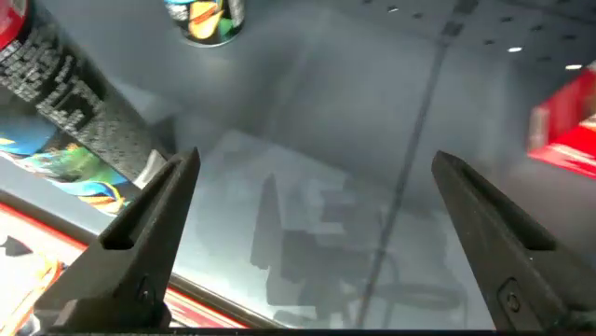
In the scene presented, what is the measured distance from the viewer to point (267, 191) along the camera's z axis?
0.25 metres

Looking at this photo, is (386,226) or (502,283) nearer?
(502,283)

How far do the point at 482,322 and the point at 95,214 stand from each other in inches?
11.62

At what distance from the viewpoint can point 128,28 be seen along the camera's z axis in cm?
32.7

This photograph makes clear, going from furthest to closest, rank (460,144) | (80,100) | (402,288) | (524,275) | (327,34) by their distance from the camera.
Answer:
1. (327,34)
2. (460,144)
3. (402,288)
4. (80,100)
5. (524,275)

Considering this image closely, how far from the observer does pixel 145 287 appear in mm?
80

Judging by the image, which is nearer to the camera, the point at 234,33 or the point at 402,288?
the point at 402,288

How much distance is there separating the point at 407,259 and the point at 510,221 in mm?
150

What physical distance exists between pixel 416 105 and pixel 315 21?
0.450 feet

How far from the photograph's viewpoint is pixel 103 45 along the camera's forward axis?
0.32 meters

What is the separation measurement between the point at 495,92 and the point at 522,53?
0.04 meters

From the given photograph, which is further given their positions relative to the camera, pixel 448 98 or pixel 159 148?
pixel 448 98

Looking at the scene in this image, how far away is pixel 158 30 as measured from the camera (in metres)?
0.33

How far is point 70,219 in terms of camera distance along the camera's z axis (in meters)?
0.24

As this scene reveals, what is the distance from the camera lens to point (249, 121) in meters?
0.28

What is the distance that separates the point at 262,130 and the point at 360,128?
8.8 cm

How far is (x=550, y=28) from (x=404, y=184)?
0.17 meters

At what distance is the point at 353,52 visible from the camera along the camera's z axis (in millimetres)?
311

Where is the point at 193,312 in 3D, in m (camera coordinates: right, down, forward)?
(-0.072, 0.102, 0.215)

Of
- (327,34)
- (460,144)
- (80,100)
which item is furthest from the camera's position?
(327,34)

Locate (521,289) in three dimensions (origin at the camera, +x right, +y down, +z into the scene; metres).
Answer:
(0.056, 0.030, 0.075)

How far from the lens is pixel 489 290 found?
0.09m

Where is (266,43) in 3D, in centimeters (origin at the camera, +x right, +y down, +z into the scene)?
(-3.0, -12.7, 31.5)
